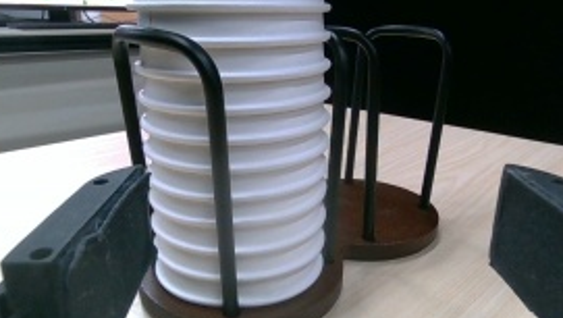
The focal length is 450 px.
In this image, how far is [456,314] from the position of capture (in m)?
0.22

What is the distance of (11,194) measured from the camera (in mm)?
349

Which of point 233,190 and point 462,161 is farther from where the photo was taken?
point 462,161

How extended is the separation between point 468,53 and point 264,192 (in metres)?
1.03

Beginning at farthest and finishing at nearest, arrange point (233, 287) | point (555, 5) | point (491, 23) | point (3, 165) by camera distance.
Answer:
point (491, 23)
point (555, 5)
point (3, 165)
point (233, 287)

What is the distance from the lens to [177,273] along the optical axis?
0.665 ft

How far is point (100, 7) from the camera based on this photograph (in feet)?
5.55

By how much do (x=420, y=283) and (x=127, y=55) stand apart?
0.612 ft

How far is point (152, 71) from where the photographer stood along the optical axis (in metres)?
0.18

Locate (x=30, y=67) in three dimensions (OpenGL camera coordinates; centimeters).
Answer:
(-75.7, 27.5, -134.6)

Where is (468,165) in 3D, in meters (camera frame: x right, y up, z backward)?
(0.181, -0.006, -0.438)

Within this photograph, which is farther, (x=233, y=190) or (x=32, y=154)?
(x=32, y=154)

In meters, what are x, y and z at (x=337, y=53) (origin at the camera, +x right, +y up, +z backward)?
(0.026, 0.049, -0.210)

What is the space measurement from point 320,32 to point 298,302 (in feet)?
0.39

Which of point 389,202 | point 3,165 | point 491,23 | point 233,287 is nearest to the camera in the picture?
point 233,287

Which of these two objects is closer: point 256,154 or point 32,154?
point 256,154

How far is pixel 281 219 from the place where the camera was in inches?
7.53

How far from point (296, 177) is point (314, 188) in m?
0.02

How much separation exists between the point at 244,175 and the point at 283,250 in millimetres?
40

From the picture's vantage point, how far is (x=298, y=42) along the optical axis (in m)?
0.17

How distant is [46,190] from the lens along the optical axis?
36.1 cm

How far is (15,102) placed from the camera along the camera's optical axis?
1.34 meters
